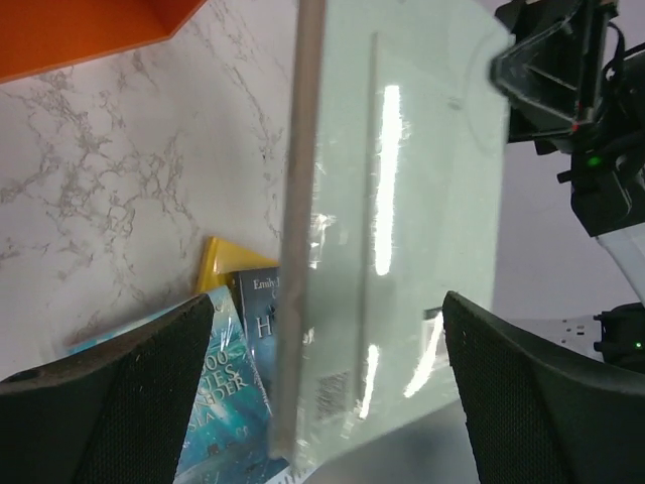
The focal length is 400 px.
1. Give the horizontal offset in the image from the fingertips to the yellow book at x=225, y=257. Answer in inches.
5.0 in to the left, more or less.
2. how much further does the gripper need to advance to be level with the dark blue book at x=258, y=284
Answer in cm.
Roughly 18.8 cm ahead of the tips.
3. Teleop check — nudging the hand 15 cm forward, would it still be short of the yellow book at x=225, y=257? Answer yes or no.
Yes
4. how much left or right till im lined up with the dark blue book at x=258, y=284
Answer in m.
About 0.084 m to the left, I think.
